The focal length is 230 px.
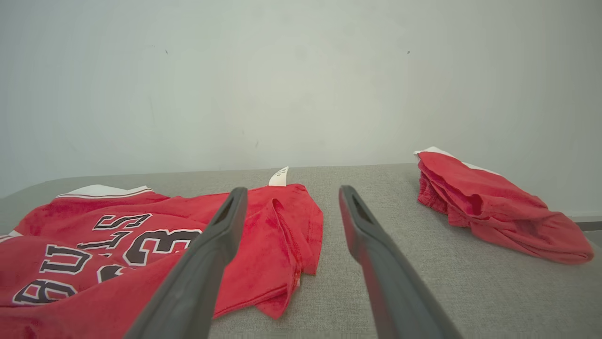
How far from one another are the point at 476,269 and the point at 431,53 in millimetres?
499

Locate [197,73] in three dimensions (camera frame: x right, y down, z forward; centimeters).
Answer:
(-26.4, -28.5, 56.6)

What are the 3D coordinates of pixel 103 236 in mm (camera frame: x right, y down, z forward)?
(-235, 58, 261)

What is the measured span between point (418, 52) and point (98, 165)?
0.963 m

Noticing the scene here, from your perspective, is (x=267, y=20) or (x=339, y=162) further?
(x=339, y=162)

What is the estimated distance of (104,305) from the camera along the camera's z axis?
0.180m

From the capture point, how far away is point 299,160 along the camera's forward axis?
0.650m

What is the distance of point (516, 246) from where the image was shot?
238 mm

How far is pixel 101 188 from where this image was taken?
1.132 ft

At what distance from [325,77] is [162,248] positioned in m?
0.498

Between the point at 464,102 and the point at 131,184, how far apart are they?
0.777 m

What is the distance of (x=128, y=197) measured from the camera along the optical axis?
33.0 cm

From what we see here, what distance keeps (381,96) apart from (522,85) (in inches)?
13.37

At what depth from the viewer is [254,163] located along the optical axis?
0.664m

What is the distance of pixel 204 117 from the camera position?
61.5 centimetres

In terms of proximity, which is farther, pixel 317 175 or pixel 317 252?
pixel 317 175

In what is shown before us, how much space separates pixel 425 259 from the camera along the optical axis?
240 mm

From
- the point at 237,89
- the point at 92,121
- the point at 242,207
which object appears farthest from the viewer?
the point at 92,121

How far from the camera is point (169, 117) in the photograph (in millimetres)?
620

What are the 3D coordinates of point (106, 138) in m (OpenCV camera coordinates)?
(-0.580, -0.145, 0.659)

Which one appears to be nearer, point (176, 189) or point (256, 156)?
point (176, 189)

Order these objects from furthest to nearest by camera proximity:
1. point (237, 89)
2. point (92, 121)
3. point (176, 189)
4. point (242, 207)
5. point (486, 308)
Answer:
point (92, 121)
point (237, 89)
point (176, 189)
point (486, 308)
point (242, 207)

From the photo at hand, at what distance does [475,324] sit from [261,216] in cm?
22.1
